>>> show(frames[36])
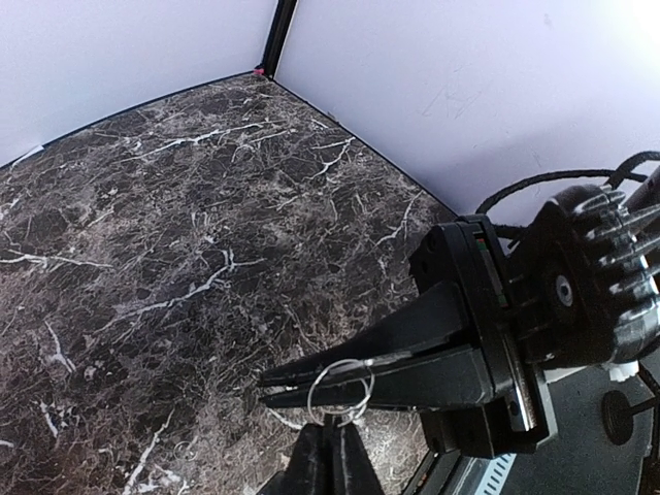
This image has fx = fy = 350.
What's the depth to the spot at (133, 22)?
around 45.0 centimeters
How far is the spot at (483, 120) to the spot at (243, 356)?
around 56.4 centimeters
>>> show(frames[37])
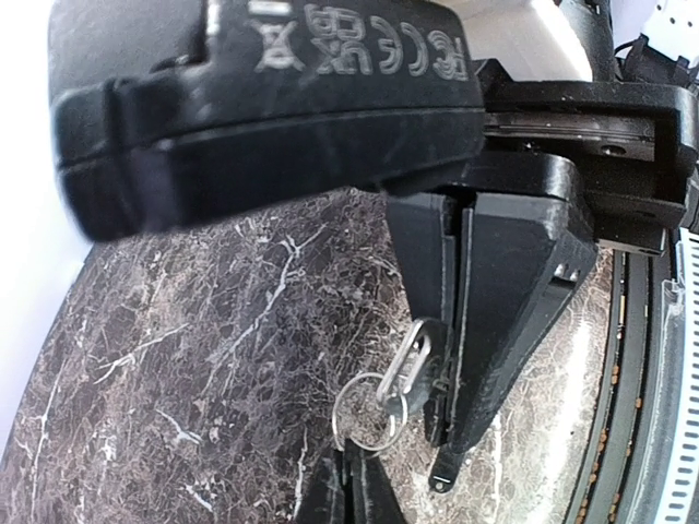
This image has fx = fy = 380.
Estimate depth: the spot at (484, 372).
around 8.7 centimeters
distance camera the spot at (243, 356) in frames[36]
around 36.7 centimeters
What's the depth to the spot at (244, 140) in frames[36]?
around 58.1 centimeters
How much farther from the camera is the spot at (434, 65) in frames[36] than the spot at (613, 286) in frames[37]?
28.8 centimeters
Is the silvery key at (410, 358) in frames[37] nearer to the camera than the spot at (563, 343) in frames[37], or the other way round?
the silvery key at (410, 358) in frames[37]
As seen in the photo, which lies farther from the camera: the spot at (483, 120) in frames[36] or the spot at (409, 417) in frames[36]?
the spot at (483, 120) in frames[36]
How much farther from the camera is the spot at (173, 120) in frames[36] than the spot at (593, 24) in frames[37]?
48.7 centimeters
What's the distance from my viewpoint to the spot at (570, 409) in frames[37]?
around 25.9 centimeters
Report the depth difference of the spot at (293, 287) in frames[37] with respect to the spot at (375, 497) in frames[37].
around 32.1 centimeters
